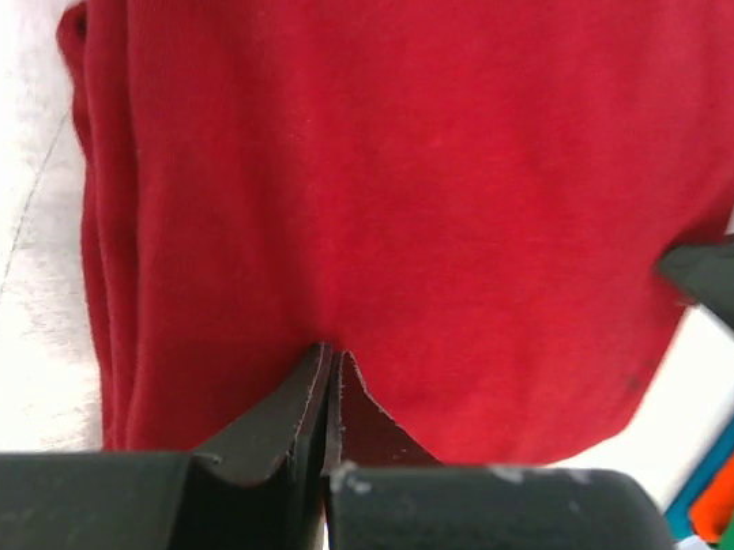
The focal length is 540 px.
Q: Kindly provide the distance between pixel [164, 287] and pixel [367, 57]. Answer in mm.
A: 74 mm.
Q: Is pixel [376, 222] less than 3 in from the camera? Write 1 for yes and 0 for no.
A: 0
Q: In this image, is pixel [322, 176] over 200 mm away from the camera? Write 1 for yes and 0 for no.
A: 0
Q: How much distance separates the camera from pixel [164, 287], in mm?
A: 125 mm.
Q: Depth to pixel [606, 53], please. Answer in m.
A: 0.172 m.
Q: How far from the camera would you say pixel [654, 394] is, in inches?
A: 14.1 in.
